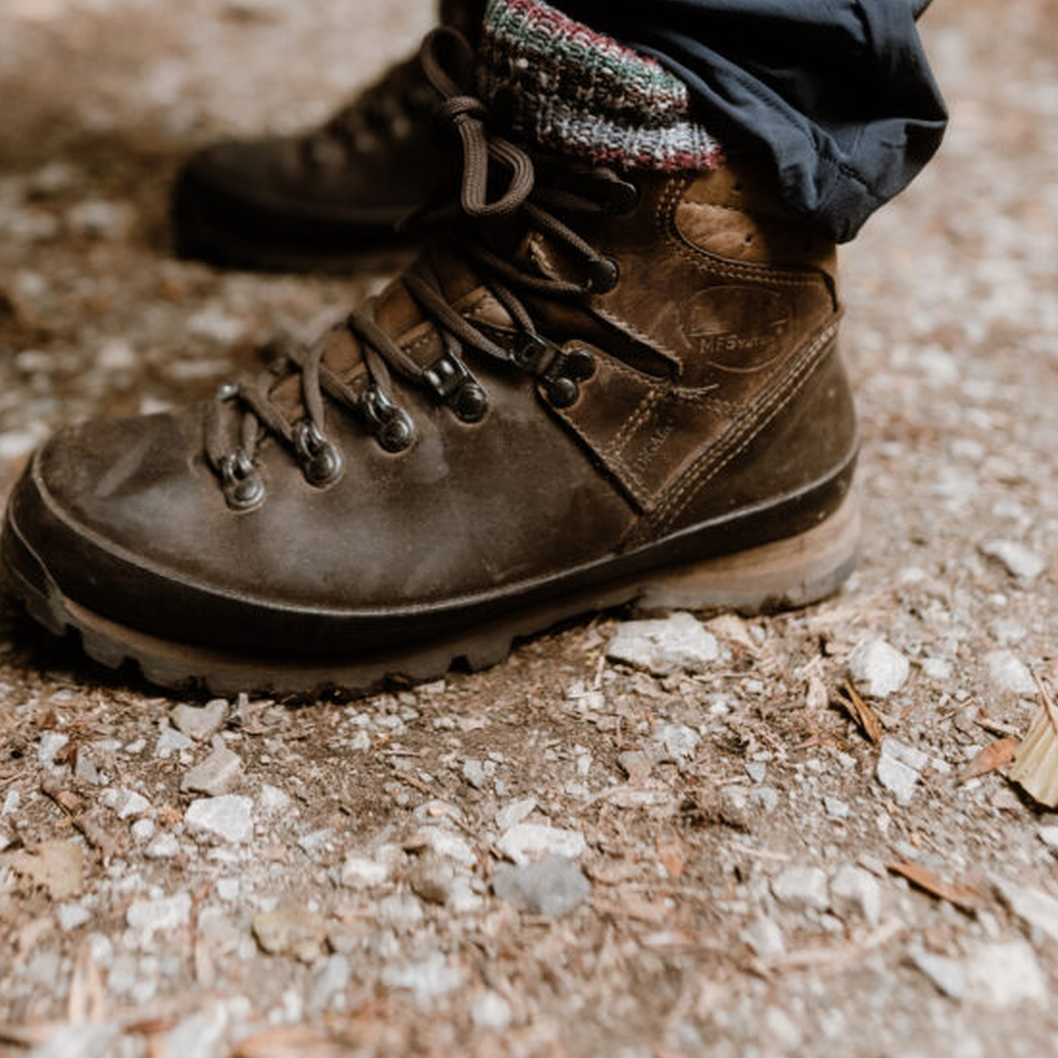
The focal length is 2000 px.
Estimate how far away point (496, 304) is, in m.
0.70
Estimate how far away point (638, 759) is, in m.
0.69
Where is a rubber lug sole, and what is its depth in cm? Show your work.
Location: (471, 649)
Opposite edges: (43, 626), (851, 573)
Size in pixels = sqrt((851 - 43)^2 + (626 - 573)^2) = 810 px
Actual size: about 29.5 cm
Distance = focal length * actual size / size in pixels = 2000 * 29.5 / 810 = 72.8 cm
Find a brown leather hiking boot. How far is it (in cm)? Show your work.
Location: (479, 446)
Opposite edges: (27, 600), (834, 315)
Size in pixels = sqrt((834 - 27)^2 + (600 - 315)^2) = 856 px
Actual size: about 30.5 cm
Distance = focal length * actual size / size in pixels = 2000 * 30.5 / 856 = 71.3 cm
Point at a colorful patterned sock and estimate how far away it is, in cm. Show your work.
Location: (586, 91)
Opposite edges: (482, 29), (713, 168)
Size in pixels = sqrt((713 - 482)^2 + (168 - 29)^2) = 270 px
Actual size: about 9.1 cm
Distance = focal length * actual size / size in pixels = 2000 * 9.1 / 270 = 67.4 cm
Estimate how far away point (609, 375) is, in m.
0.71
